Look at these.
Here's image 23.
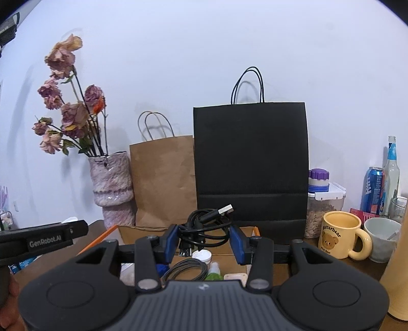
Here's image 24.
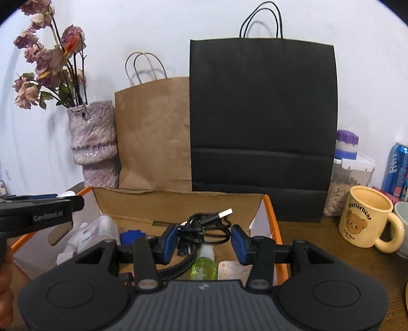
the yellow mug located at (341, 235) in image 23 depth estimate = 0.298 m
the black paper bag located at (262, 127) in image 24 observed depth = 0.286 m
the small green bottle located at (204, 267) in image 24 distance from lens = 0.202 m
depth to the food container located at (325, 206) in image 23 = 0.382 m
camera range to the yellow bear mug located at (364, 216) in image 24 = 0.216 m
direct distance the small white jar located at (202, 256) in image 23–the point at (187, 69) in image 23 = 0.497 m
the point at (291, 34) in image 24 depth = 0.284 m
